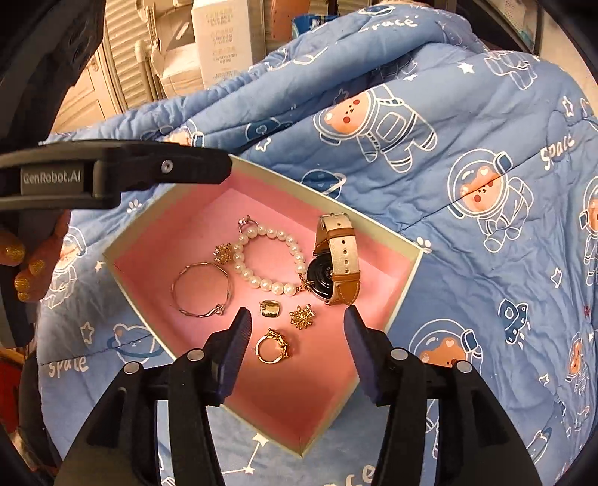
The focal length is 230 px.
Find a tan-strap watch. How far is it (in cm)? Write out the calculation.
Position in the image: (335, 235)
Endpoints: (330, 214), (341, 302)
Span in the image = √((341 − 330)² + (302 − 214)²) = 89 px
Real span ≈ 5.7 cm
Depth = focal length × real span ÷ span in the image = 230 × 5.7 ÷ 89 = 14.7 cm
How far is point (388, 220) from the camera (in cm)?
21.5
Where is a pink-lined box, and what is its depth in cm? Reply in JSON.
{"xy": [291, 399], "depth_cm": 13.4}
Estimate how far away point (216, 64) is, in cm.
33.6
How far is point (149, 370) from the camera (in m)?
0.07
